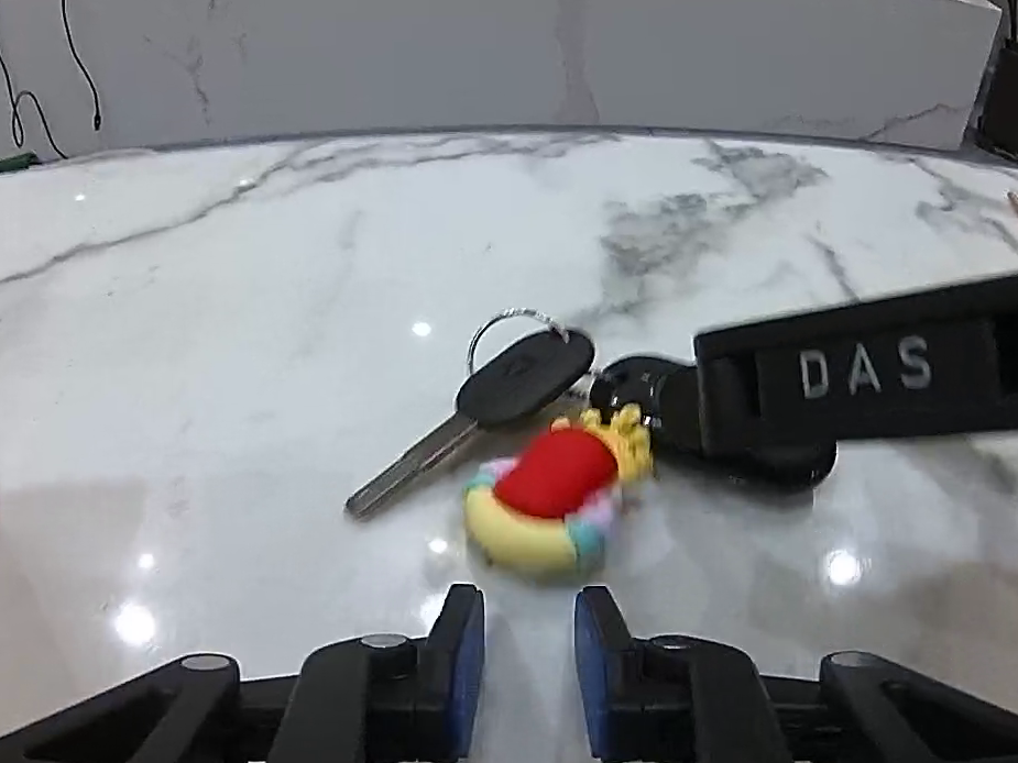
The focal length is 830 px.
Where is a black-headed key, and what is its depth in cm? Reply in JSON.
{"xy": [533, 371], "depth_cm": 20.4}
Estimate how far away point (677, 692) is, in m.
0.100
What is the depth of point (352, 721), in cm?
8.4
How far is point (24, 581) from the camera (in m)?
0.167
